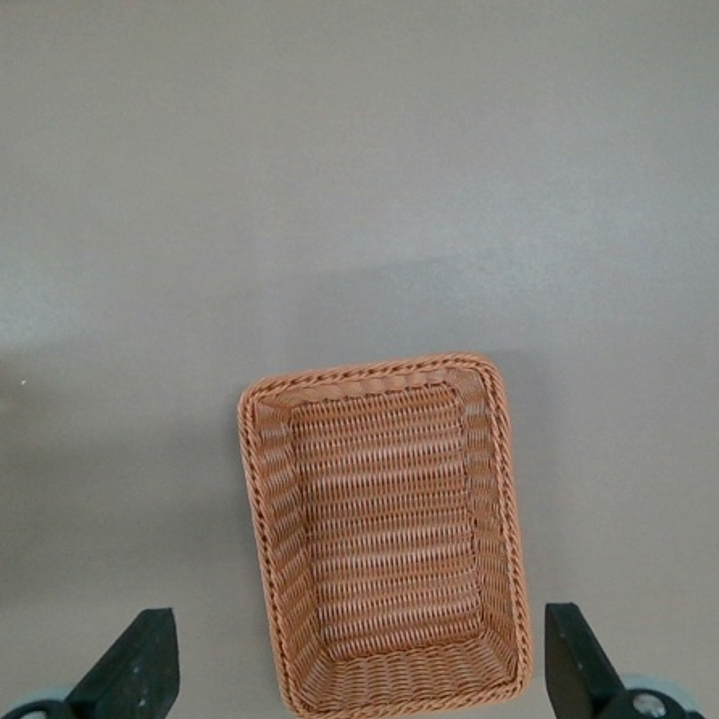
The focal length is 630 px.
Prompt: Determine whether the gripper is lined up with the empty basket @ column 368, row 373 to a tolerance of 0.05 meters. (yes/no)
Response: Yes.

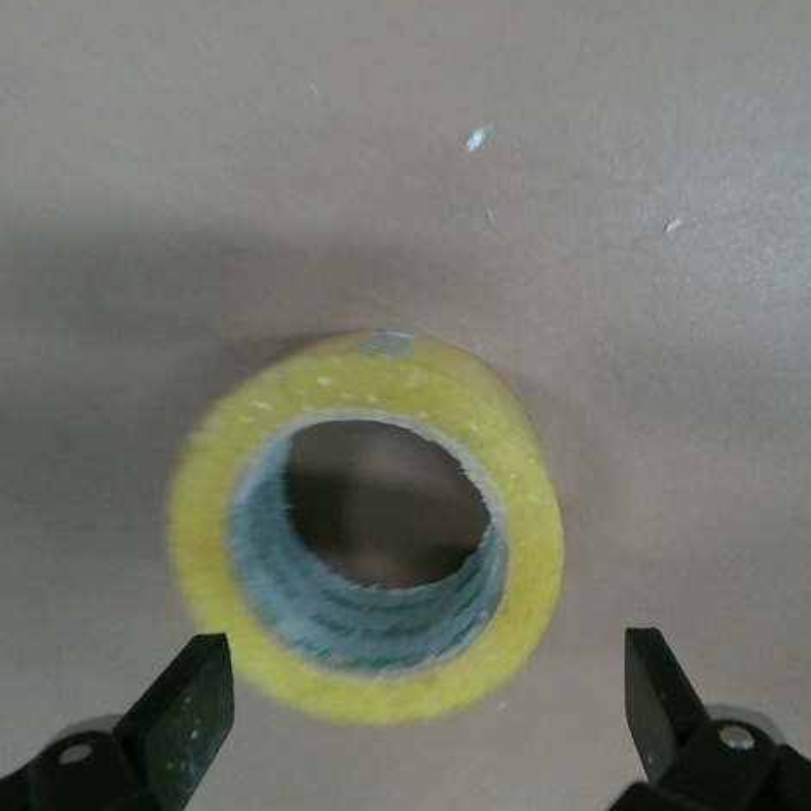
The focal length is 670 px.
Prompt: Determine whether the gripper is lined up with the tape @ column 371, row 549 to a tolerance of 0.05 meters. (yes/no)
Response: Yes.

